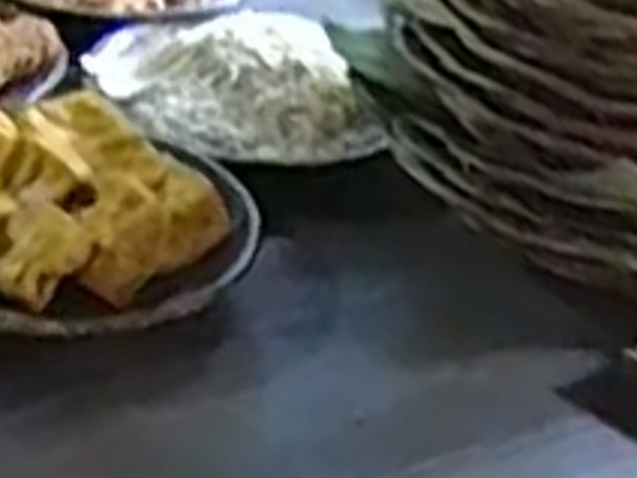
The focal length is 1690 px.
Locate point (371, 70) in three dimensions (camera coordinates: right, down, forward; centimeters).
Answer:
(2.5, -8.1, 81.6)

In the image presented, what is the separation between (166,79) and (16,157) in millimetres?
142

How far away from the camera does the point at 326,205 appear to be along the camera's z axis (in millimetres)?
816

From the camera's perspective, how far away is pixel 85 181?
2.420ft

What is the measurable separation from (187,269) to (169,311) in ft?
0.119

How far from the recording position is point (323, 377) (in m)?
0.712

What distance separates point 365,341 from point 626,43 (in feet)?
0.553

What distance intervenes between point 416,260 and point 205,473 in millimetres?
203

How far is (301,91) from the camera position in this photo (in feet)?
2.879

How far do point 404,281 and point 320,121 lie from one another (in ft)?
0.416

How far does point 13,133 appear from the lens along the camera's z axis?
0.763m

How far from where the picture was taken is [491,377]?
0.737 m

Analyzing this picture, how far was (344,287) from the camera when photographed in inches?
30.40

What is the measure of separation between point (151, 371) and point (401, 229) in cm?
18.2

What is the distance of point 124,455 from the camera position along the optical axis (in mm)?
638

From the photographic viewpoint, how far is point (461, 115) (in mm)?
764

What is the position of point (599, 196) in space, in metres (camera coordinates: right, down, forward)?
(0.118, -0.018, 0.722)

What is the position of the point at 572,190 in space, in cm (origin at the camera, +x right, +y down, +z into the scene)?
(10.6, -2.0, 71.9)
